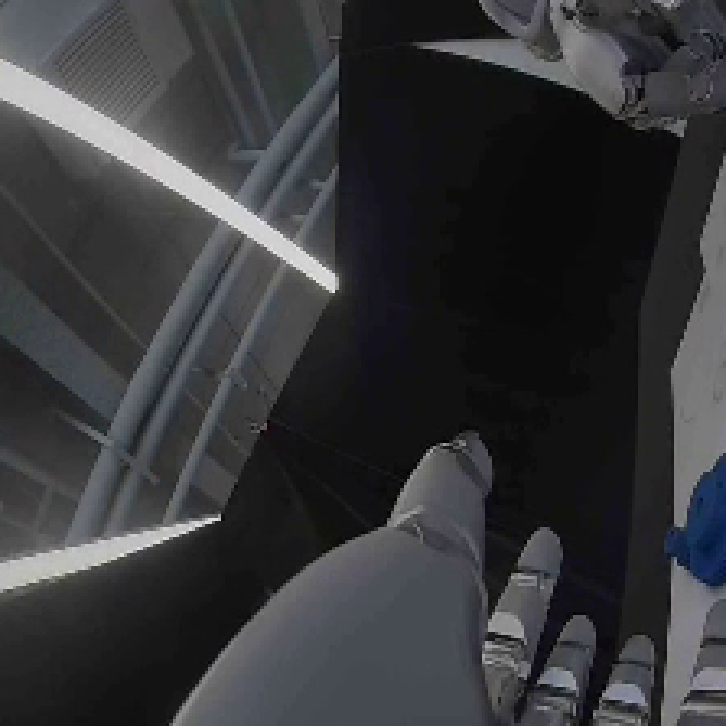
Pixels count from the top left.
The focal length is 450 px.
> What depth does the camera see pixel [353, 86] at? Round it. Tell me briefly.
It's about 1.5 meters away.
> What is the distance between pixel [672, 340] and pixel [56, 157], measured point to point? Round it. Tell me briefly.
I get 2.6 meters.
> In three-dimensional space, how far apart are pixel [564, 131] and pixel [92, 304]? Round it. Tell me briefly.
They're about 2.4 meters apart.
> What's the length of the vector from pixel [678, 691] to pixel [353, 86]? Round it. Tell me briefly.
About 1.7 meters apart.
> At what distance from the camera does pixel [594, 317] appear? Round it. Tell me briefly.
I'd estimate 1.4 meters.
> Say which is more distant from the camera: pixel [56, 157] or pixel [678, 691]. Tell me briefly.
My answer is pixel [56, 157].
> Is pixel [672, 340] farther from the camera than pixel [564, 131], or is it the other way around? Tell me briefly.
Pixel [564, 131] is more distant.
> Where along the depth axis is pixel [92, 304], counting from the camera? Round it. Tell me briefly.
About 2.3 meters.
